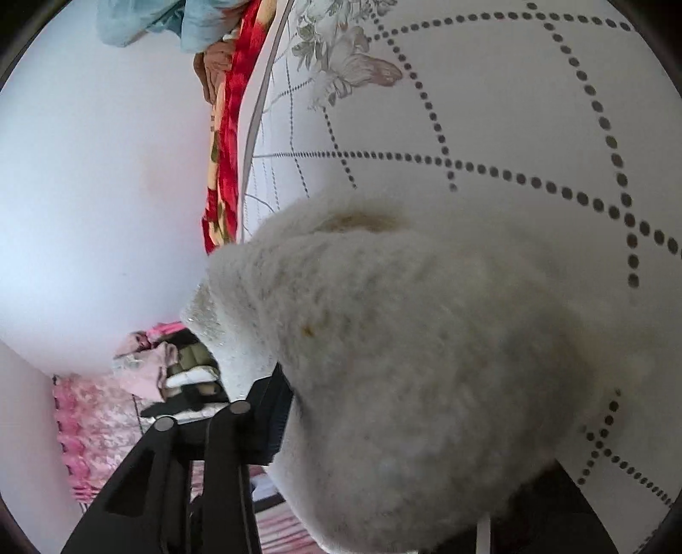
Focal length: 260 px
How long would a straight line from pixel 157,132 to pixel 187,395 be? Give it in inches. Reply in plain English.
As the crow flies, pixel 157,132 to pixel 187,395 is 56.5 in.

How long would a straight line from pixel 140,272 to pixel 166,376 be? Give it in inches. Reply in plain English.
As the crow flies, pixel 140,272 to pixel 166,376 is 27.6 in.

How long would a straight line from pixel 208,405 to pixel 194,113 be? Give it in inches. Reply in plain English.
As the crow flies, pixel 208,405 to pixel 194,113 is 61.7 in.

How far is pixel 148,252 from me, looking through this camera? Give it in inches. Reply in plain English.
The depth of pixel 148,252 is 40.3 in.

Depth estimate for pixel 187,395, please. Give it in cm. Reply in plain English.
The estimated depth of pixel 187,395 from the camera is 130.9 cm.

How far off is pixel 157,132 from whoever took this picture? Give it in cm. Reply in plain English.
Pixel 157,132 is at a depth of 62.5 cm.

